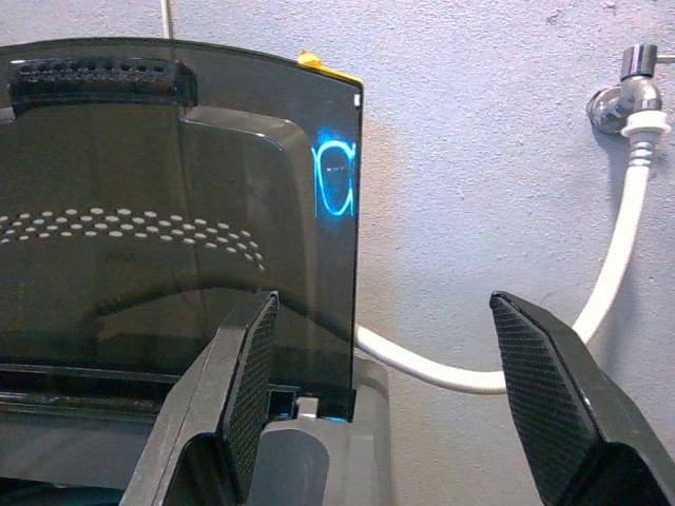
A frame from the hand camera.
Tell me if the spot at (357, 464) is farther away than the spot at (294, 226). -> no
whether the spot at (154, 239) is farther from the viewer than the spot at (587, 388) -> yes
Is the spot at (638, 468) further back in the scene than the spot at (650, 305)? -> no
